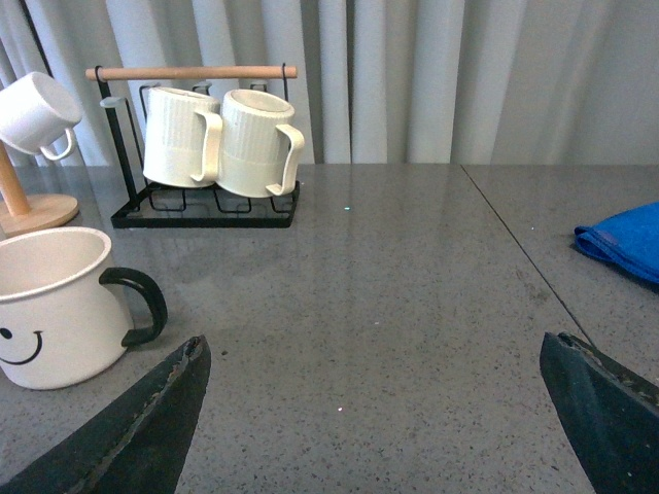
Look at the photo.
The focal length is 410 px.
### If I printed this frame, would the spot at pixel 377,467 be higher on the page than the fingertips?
No.

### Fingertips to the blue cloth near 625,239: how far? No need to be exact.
42 centimetres, roughly.

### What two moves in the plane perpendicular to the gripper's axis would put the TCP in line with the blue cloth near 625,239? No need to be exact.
The gripper should go 28 centimetres to the right and 12 centimetres down.

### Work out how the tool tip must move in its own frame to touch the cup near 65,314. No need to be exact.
Measured from the fingertips in gripper coordinates, the cup near 65,314 lies 18 centimetres to the left, 10 centimetres down and 13 centimetres forward.

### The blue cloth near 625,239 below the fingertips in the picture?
No.

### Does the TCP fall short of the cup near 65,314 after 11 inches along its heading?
No

